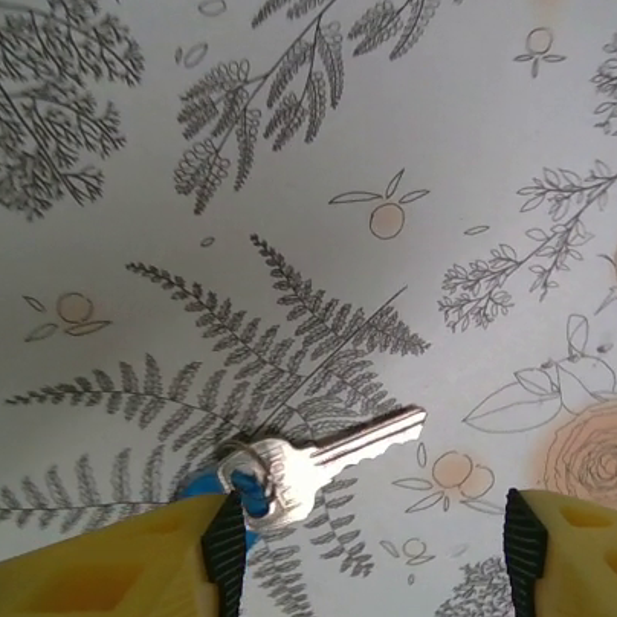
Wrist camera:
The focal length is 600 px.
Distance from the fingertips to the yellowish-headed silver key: 5.8 cm.
